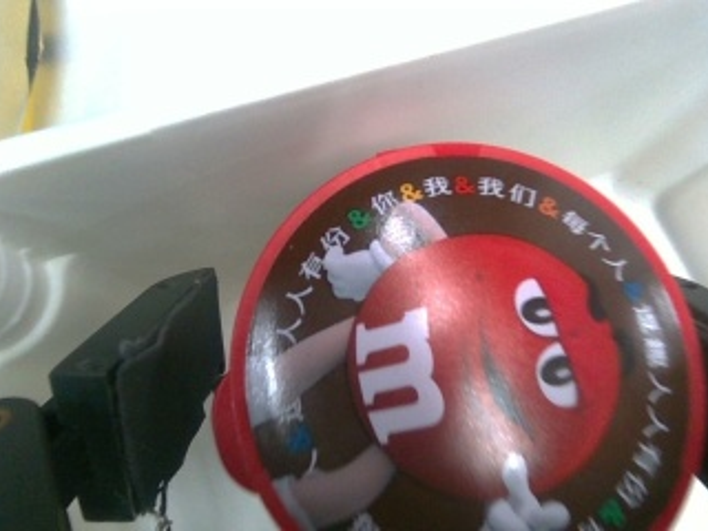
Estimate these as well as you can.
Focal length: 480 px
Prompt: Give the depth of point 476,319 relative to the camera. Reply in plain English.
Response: Estimated at 62 millimetres.

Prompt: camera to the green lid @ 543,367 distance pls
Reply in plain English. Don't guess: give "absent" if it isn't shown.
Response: absent

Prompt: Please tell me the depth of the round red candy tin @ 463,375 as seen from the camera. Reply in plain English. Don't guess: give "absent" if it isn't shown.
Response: It's roughly 60 millimetres from the lens.

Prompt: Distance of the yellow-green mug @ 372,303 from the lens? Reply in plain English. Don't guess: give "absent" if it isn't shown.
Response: absent

